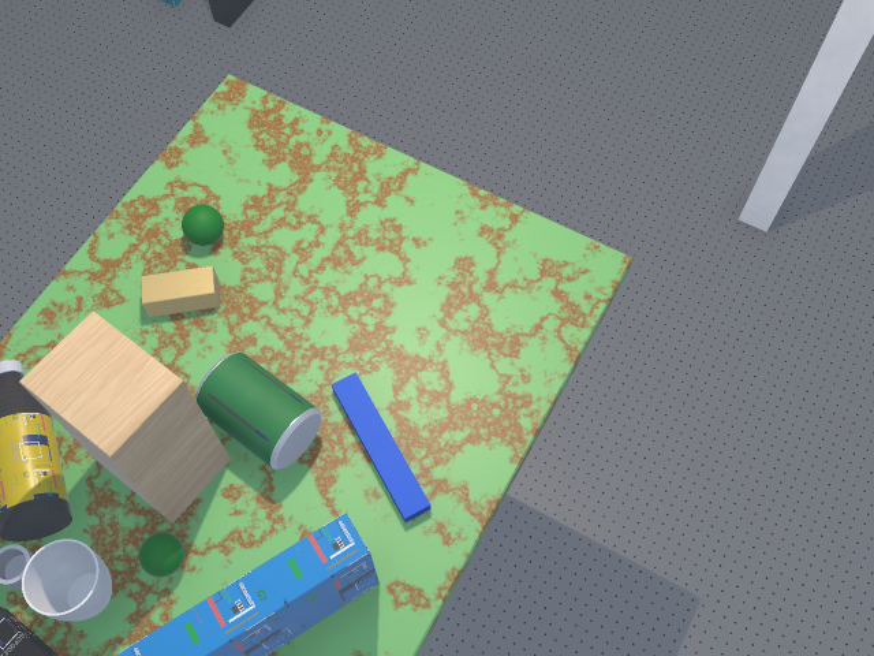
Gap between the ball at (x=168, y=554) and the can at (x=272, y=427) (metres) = 0.11
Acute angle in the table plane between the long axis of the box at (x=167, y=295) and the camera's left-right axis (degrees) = 9
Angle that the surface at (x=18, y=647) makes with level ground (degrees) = 0
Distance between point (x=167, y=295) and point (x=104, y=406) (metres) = 0.26
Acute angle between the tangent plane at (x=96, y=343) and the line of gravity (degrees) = 90
